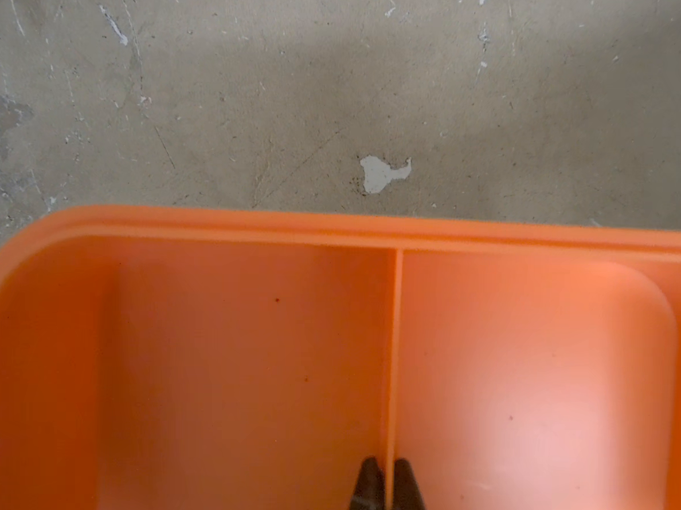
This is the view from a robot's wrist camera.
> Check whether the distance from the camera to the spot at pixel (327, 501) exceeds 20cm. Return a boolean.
false
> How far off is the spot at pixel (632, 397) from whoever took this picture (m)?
approximately 0.097m
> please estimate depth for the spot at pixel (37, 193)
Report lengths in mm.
approximately 248mm
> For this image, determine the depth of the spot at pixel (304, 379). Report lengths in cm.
approximately 10.4cm
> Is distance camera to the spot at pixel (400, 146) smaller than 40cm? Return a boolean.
true
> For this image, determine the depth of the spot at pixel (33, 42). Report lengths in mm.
approximately 250mm
